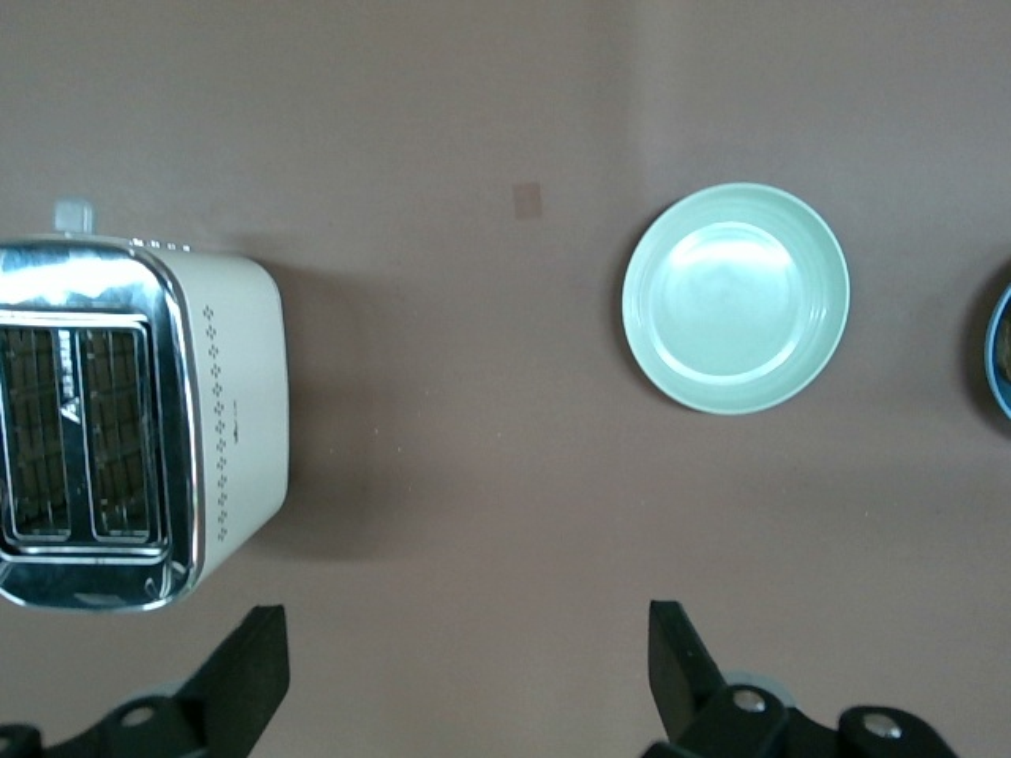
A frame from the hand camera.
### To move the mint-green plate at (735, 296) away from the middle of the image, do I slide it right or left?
right

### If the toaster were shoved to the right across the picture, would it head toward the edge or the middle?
the middle

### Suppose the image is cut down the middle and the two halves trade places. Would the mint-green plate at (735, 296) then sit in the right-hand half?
no

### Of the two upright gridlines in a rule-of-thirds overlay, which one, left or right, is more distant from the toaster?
right

